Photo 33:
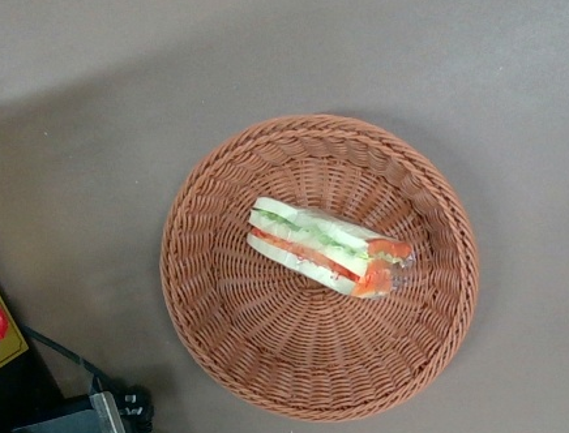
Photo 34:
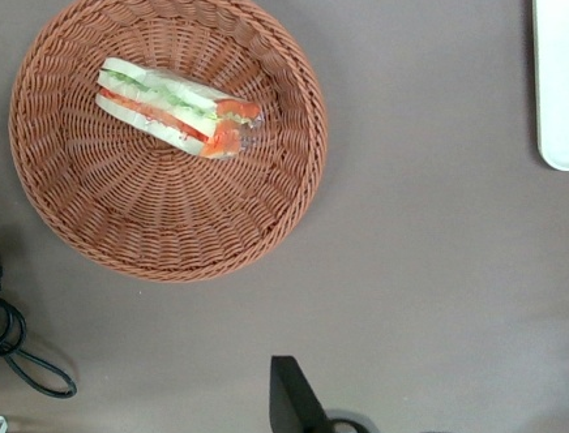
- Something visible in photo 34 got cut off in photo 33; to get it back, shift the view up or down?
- Down.
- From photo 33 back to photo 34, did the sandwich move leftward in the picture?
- Yes.
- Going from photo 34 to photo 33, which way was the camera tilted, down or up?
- Up.
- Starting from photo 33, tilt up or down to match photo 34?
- Down.
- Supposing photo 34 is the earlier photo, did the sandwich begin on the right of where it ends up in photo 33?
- No.
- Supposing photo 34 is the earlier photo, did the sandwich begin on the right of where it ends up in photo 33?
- No.
